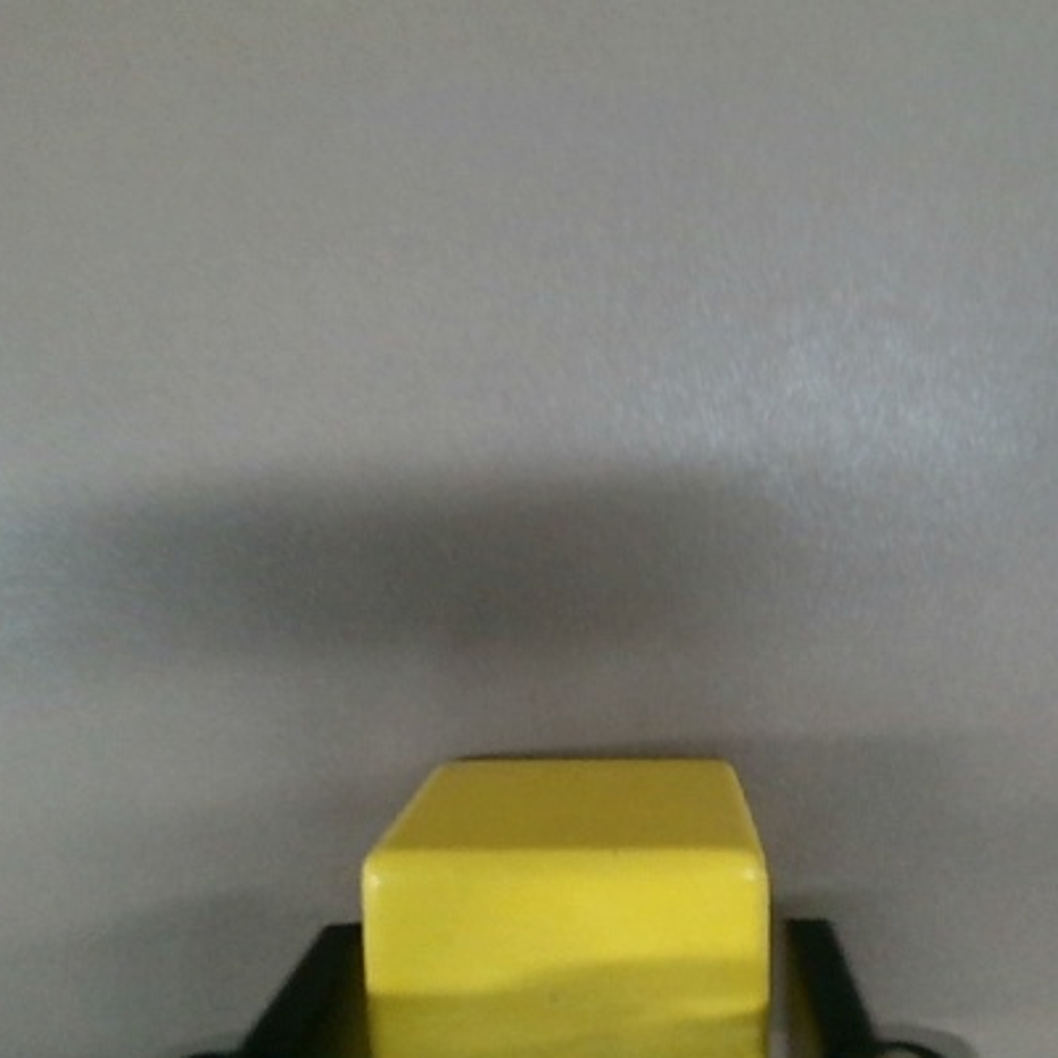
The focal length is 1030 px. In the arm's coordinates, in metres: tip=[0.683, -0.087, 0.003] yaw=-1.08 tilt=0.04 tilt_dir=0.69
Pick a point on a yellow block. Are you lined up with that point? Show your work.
Yellow block: at (565, 988)
Where the gripper would land: (578, 964)
Error right in the image ≈ 0.002 m
Error up in the image ≈ 0.014 m, ignoring height (the point only appears below the landing spot because of the viewpoint)
Image right, in the arm's axes = (cos(yaw), sin(yaw)) = (cos(-1.08), sin(-1.08)) = (0.471, -0.882)
Image up, in the arm's axes = (-sin(yaw), cos(yaw)) = (0.882, 0.471)
Move = error right · image right + error up · image up = 0.002 · (0.471, -0.882) + 0.014 · (0.882, 0.471) = (0.013, 0.005) m
Goal = tip + move = (0.683, -0.087) + (0.013, 0.005) = (0.696, -0.082) m
Length of the move = √(0.013² + 0.005²) = 0.014 m
Lined up (within 0.02 m)? 0.014 < 0.02, so yes
